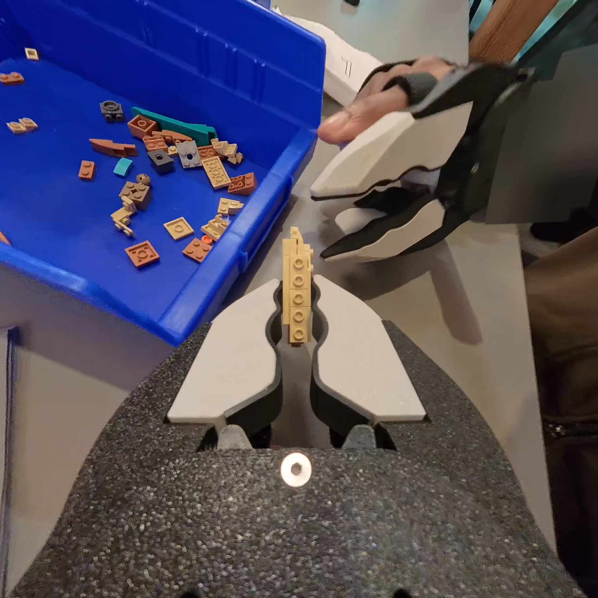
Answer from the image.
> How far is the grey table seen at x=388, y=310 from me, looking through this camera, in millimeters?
Around 216 mm.
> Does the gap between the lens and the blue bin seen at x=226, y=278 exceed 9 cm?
Yes.
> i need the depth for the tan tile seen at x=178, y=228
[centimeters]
Around 19.4 cm.
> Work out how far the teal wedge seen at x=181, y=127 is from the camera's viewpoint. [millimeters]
Around 223 mm.
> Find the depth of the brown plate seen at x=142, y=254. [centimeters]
Around 17.7 cm.
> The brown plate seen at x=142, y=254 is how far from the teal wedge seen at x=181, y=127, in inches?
Around 5.1 in.
